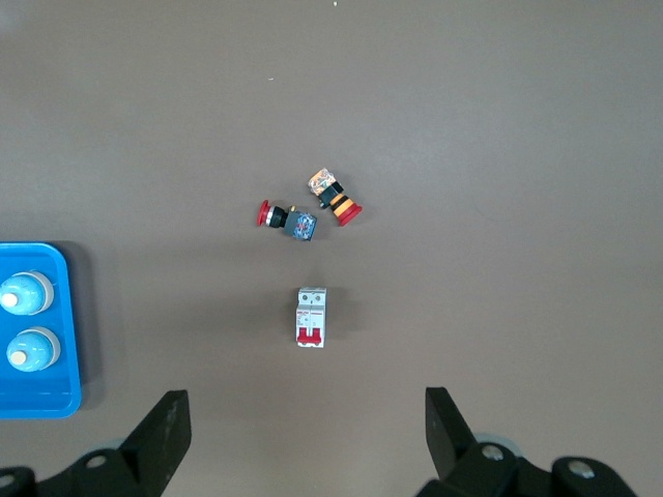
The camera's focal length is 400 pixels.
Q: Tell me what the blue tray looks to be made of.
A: The blue tray looks to be made of plastic.
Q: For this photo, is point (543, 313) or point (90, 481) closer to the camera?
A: Point (90, 481), it seems.
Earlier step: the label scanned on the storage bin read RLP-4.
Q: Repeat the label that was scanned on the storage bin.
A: The label on the storage bin read RLP-4.
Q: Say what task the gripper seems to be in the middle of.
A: It seems to be picking up or sorting small electrical parts from a grey surface.
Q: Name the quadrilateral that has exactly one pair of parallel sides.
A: A trapezoid (trapezium)
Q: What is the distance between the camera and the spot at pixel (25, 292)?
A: I'd estimate 55.6cm.
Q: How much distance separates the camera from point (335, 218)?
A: It's roughly 56.5cm from the lens.
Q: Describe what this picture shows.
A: Seen from above, two black gripper fingers frame a grey surface with a white and red switch-like device, two small parts with red ends, and a blue tray holding two light-blue bottle-like items with white tops.
